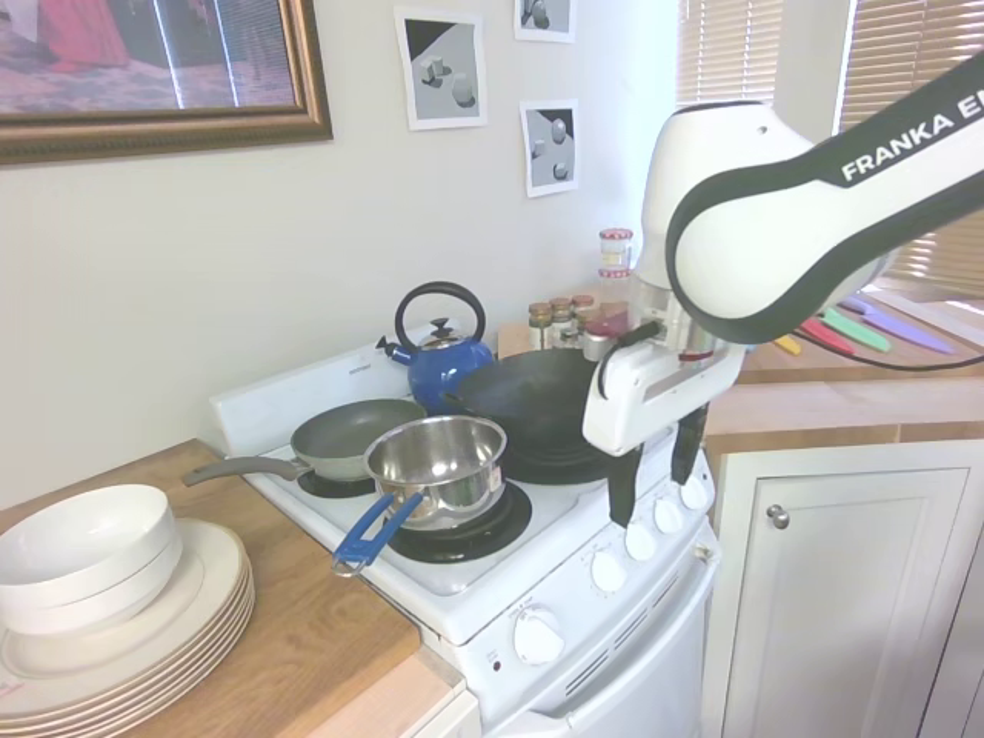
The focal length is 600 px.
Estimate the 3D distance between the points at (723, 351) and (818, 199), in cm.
26.3
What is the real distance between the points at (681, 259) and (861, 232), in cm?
9.1
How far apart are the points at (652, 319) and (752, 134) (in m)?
0.147
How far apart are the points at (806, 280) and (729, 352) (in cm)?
25.3
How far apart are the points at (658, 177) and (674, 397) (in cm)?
18.1
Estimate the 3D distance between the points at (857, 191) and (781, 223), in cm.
3.5
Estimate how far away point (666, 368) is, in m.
0.487
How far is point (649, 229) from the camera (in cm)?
46.4
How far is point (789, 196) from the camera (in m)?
0.311
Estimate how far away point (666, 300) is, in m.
0.467
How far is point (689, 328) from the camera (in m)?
0.469
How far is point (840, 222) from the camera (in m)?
0.300
